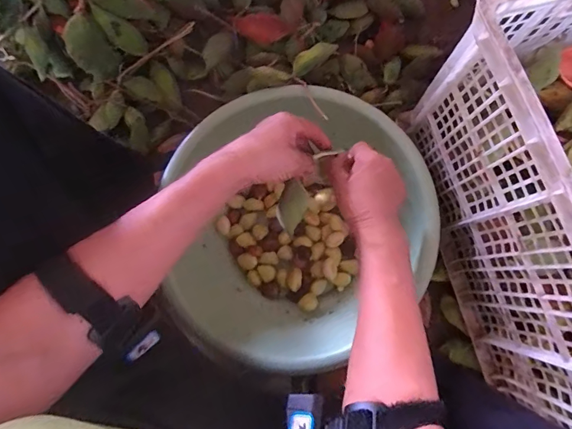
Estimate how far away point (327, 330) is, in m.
0.507
